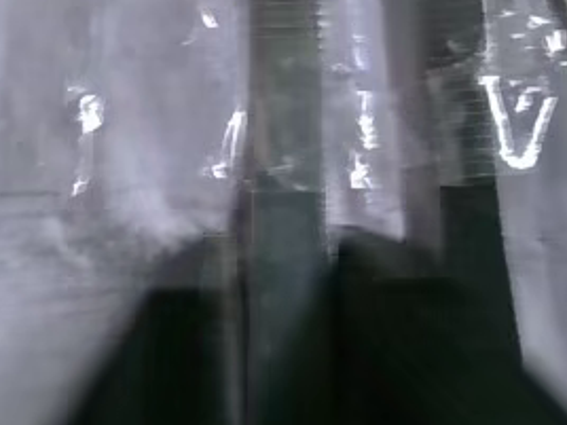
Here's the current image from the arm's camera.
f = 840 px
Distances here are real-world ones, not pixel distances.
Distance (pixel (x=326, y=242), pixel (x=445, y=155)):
0.020 meters.
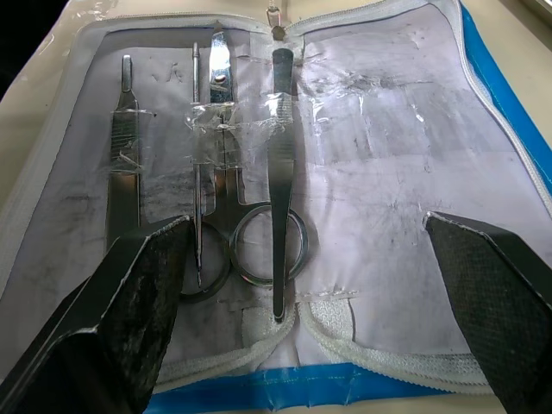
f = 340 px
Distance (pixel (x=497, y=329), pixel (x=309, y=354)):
0.042 meters.
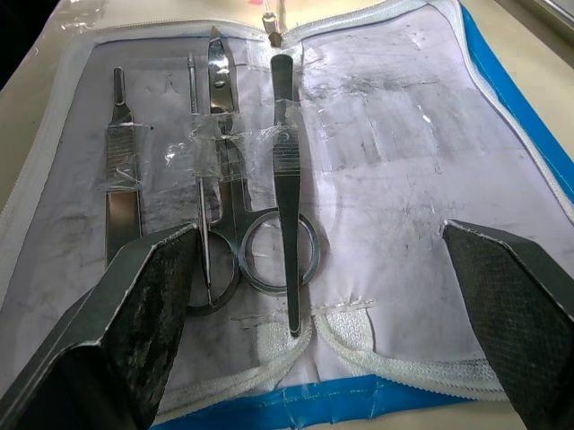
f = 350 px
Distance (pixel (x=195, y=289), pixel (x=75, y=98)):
0.093 meters.
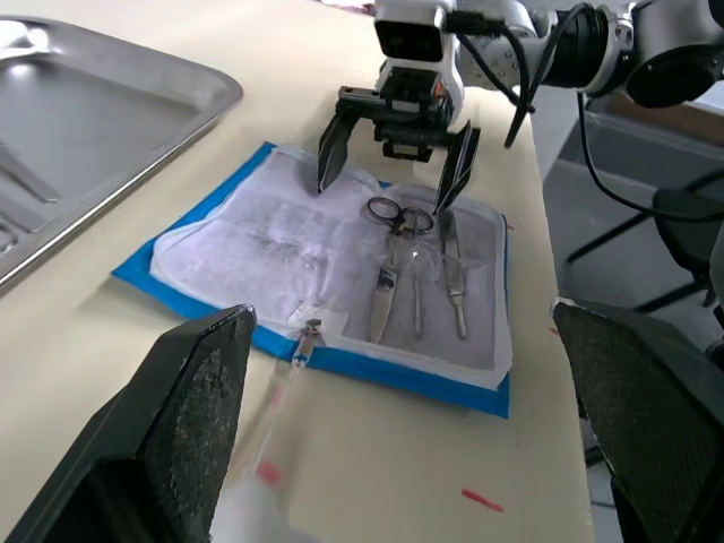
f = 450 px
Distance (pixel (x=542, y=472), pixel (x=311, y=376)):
0.094 meters.
